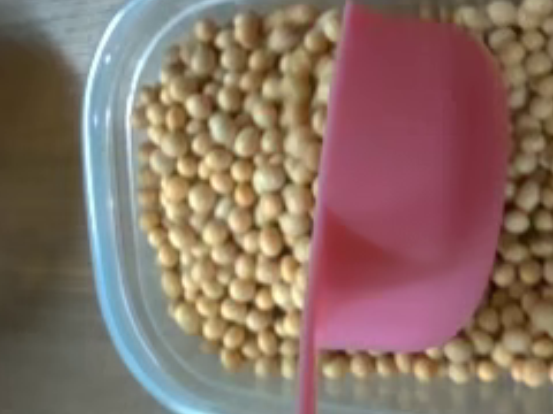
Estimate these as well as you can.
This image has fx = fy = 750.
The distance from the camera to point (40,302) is 31.8 centimetres.
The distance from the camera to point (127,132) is 19.6 centimetres.
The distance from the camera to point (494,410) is 16.5 centimetres.
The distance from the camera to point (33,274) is 31.9 centimetres.
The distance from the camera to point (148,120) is 19.6 centimetres.
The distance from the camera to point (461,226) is 13.4 centimetres.
